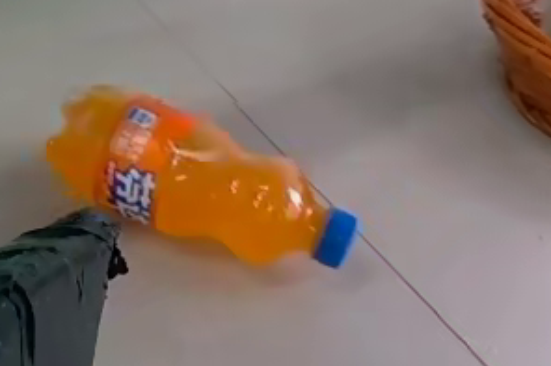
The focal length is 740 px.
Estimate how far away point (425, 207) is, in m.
0.44
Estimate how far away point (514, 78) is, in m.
0.54
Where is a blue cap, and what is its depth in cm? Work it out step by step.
Pixel: (339, 233)
Opposite edges: (326, 265), (348, 212)
Span in the image = √((348 − 326)² + (265 − 212)²) = 57 px
True span ≈ 2.9 cm
Depth = focal length × true span / span in the image = 740 × 2.9 / 57 = 37.6 cm
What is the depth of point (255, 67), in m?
0.51
